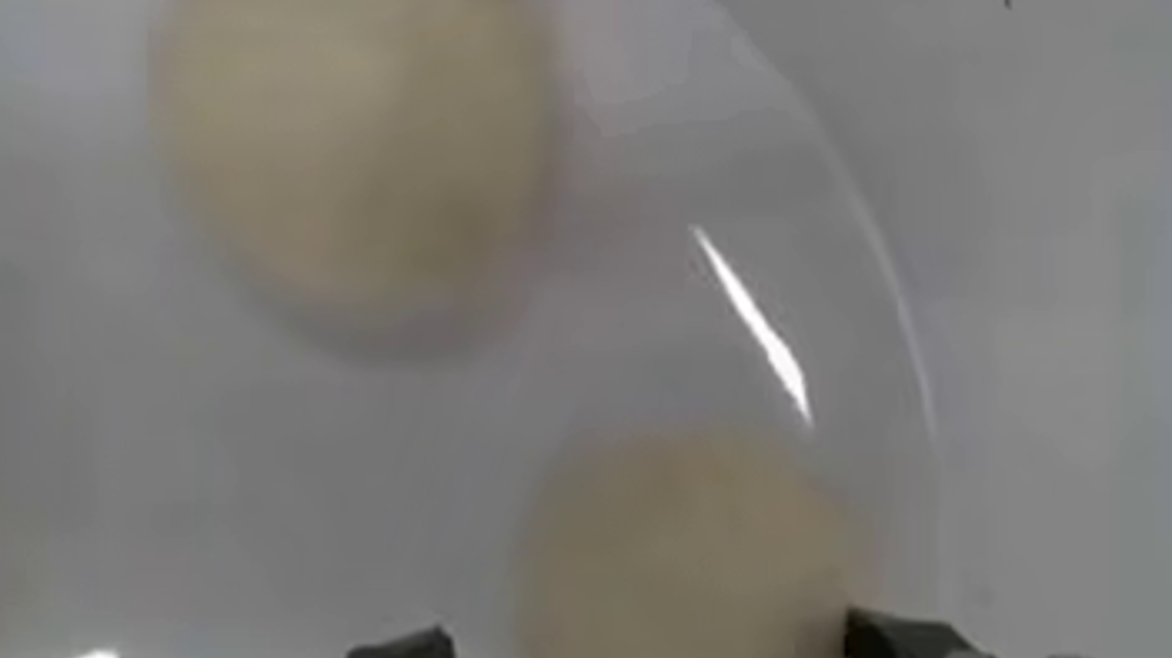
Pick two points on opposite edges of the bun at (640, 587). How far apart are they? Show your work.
Physical size ≈ 8.2 cm
Edges: (517, 590), (851, 582)
Size in the image = √((851 − 517)² + (590 − 582)²) = 334 px
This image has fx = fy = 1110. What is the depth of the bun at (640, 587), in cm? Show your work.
Distance from the camera = focal length × physical size ÷ size in the image = 1110 × 8.2 ÷ 334 = 27.3 cm
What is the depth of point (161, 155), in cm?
22.5
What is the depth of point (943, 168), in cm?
28.9
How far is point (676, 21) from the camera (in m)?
0.247
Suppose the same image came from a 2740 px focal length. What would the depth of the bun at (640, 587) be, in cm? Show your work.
Distance from the camera = focal length × physical size ÷ size in the image = 2740 × 8.2 ÷ 334 = 67.3 cm
